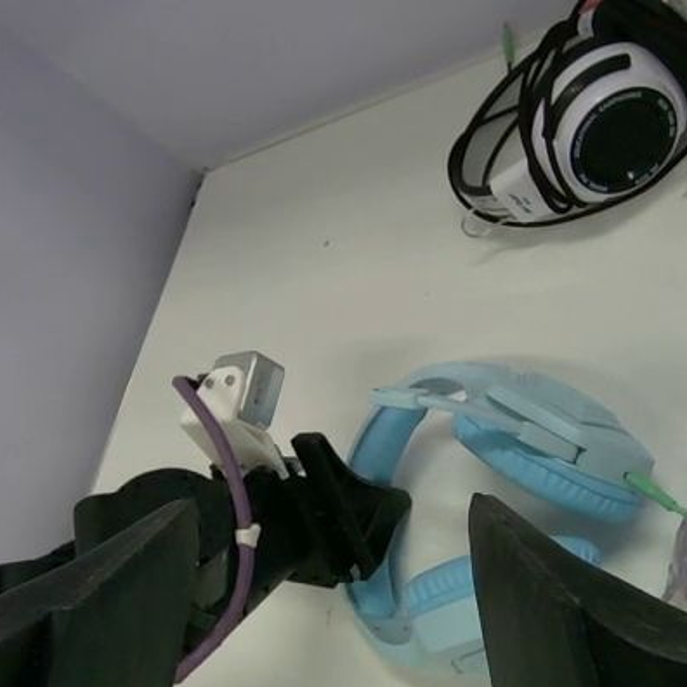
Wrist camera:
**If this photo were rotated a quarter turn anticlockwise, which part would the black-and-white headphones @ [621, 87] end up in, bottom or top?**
Top

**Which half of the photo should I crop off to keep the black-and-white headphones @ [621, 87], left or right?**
Left

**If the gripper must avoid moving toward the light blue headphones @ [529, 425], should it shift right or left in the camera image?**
Left

